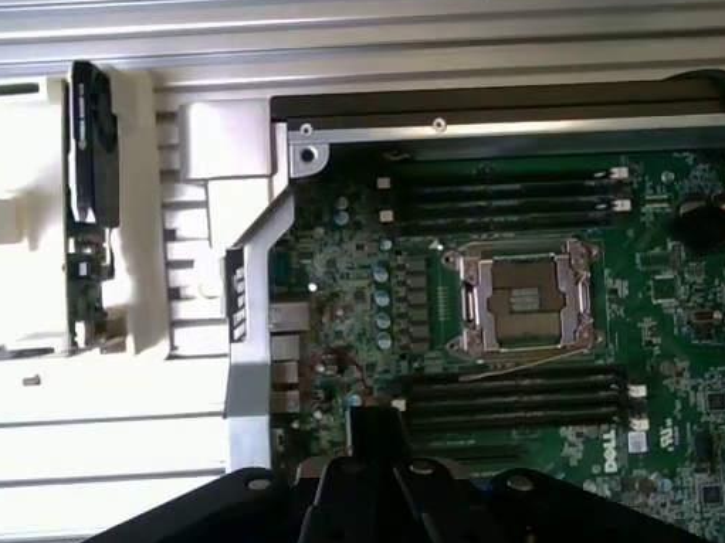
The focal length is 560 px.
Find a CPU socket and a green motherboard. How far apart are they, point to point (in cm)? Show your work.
CPU socket: pixel (524, 288), depth ≈ 35.9 cm
Green motherboard: pixel (634, 411), depth ≈ 34.5 cm
Difference in the image plane ≈ 10.0 cm
Depth difference = 35.9 - 34.5 = 1.4 cm
Total distance = sqrt(difference in the image plane^2 + depth difference^2) = sqrt(10.0^2 + 1.4^2) = 10.1 cm
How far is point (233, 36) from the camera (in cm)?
38.6
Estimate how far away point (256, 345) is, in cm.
22.3
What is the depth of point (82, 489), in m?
0.37
